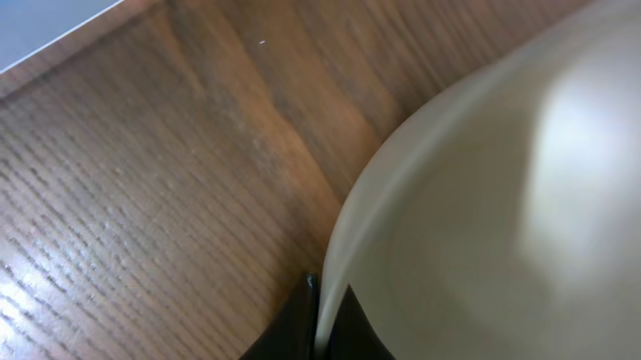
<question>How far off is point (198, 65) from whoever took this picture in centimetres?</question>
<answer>Roughly 11.8 centimetres.</answer>
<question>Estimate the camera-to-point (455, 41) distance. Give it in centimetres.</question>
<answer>Roughly 14.6 centimetres.</answer>
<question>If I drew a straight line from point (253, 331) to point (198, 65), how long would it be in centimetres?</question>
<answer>Roughly 10.2 centimetres.</answer>
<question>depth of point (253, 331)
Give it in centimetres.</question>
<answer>Roughly 12.4 centimetres.</answer>
